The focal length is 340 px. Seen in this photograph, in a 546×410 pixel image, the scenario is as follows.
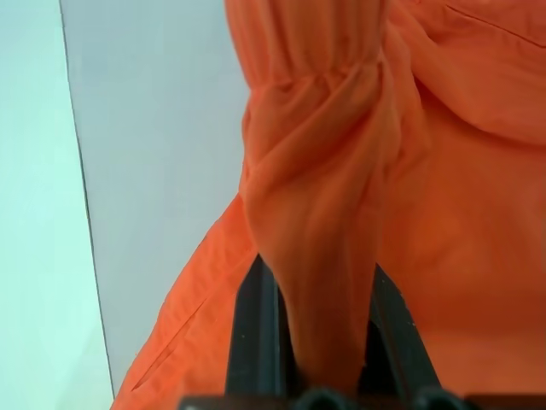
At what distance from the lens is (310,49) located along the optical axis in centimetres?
6.3

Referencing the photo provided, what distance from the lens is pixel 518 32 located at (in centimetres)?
14.4

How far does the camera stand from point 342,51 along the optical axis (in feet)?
0.211

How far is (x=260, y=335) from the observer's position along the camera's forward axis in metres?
0.060

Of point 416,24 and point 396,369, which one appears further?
point 416,24

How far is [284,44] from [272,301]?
48mm

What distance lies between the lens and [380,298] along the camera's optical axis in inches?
2.70

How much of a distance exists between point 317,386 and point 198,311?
74 mm

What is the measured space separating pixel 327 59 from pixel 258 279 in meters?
0.046

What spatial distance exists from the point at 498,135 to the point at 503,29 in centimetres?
5.0

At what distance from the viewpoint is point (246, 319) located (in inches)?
2.48

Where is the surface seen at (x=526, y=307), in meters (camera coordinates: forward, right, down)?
(0.123, 0.096, 0.038)

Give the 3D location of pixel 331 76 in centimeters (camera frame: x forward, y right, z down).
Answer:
(6.6, 1.2, -2.5)

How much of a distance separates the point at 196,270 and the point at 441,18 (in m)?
0.152

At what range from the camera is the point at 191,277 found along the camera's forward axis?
0.449 ft

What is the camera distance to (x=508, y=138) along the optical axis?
0.439 feet

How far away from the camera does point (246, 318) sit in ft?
0.208

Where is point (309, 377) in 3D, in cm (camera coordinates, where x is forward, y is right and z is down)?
(6.1, 0.7, 3.2)
